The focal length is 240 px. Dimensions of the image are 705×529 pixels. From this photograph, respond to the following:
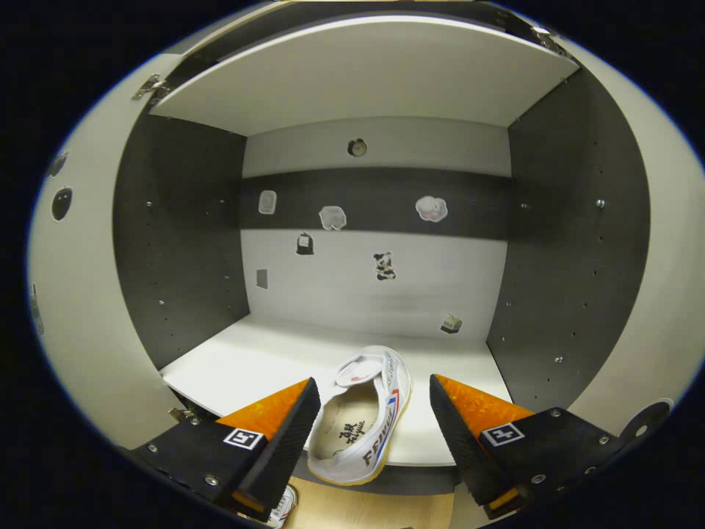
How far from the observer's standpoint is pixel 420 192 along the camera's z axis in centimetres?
34.8

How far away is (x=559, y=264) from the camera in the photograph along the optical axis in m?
0.173

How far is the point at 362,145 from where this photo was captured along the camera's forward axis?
1.152 feet

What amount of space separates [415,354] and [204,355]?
1.211 feet

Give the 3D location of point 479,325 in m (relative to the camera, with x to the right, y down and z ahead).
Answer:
(0.230, 0.126, 0.372)

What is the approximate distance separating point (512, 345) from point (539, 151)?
0.304 meters

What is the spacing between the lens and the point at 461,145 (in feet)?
1.014

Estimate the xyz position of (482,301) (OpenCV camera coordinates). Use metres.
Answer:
(0.226, 0.073, 0.361)

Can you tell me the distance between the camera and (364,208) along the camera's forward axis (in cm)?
37.8

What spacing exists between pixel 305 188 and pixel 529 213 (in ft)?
1.193

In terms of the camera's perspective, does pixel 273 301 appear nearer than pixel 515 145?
No

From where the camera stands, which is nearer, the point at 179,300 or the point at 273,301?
the point at 179,300

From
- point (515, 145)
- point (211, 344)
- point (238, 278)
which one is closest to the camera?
point (515, 145)

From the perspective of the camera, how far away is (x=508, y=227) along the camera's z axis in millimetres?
321

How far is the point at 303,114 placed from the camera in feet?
1.068

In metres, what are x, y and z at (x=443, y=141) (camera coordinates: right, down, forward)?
(0.145, -0.231, 0.315)

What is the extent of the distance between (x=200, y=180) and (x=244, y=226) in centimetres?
15.1

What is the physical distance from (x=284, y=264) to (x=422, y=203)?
0.921ft

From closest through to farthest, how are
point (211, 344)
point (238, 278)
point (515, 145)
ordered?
point (515, 145), point (211, 344), point (238, 278)

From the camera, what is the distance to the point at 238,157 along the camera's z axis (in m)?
0.392

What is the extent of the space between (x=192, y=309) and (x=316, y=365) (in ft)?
0.802

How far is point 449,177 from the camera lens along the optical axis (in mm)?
330
